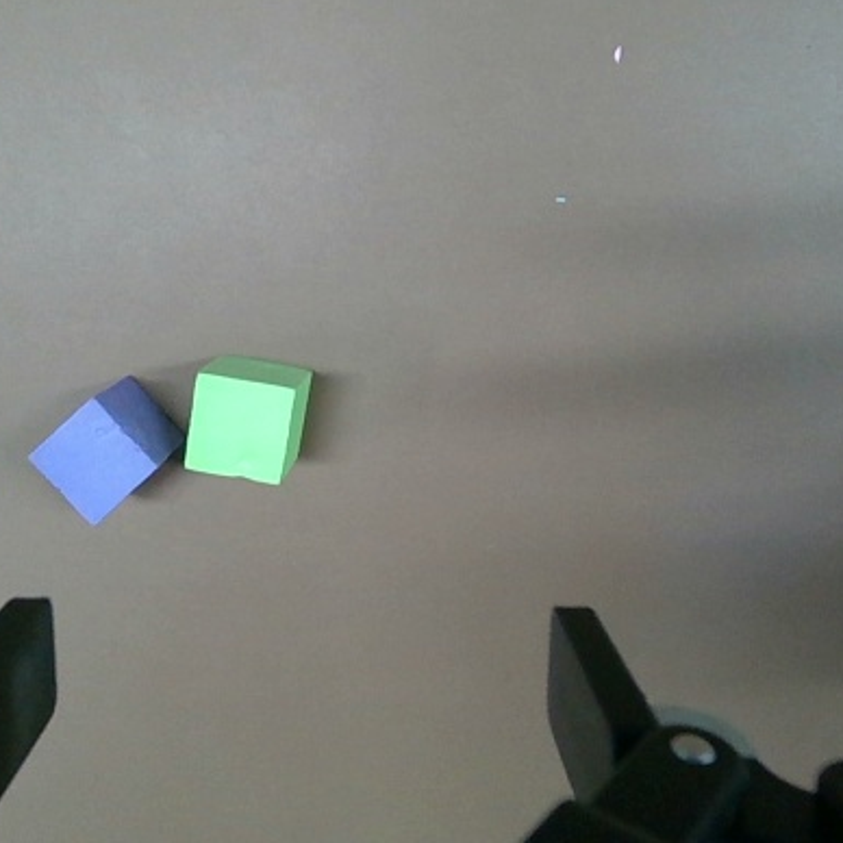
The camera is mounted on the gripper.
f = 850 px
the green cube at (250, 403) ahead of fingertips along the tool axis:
333 mm.
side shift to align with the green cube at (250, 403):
52 mm to the left.
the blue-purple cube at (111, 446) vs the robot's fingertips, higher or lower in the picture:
Higher.
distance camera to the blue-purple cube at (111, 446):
510 mm.
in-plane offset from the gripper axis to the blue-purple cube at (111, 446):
139 mm to the left, 38 mm down.
